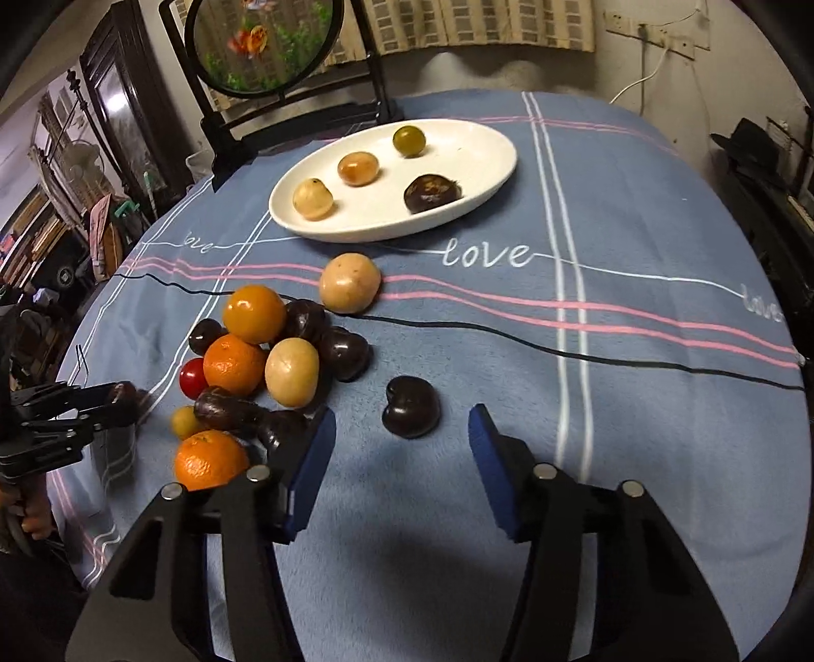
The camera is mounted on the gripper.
Q: Where along the depth axis is the plate, counting from the camera? In mm, please.
A: 317
Q: How wide do my fingers need to spread to hold the lone dark heart-shaped fruit? In mm, please.
A: 27
Q: What's the length of the vector from the lone dark heart-shaped fruit at pixel x=411, y=414 to the blue striped cloth at pixel x=635, y=254? In mm, please.
A: 194
